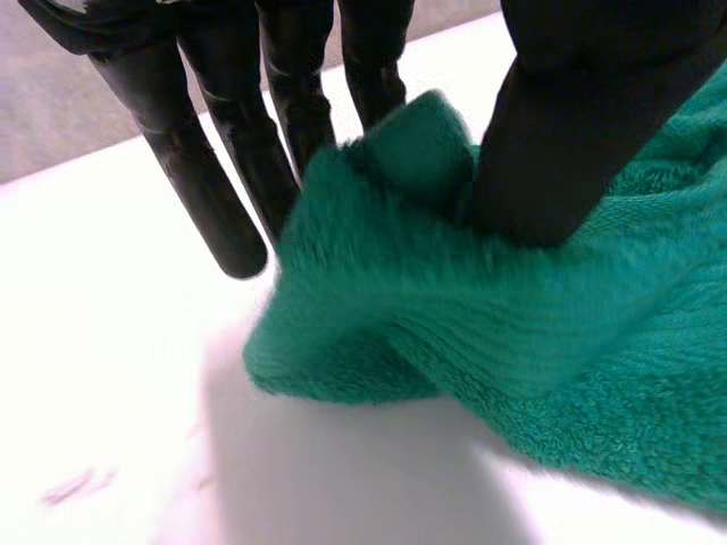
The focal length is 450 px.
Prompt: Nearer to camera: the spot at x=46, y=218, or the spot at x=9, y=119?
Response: The spot at x=46, y=218.

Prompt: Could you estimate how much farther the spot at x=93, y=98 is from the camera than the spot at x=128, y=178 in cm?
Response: 13.6 cm.

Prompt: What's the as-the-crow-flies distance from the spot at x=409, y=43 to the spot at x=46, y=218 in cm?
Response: 52.2 cm.

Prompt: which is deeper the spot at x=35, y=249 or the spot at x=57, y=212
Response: The spot at x=57, y=212.

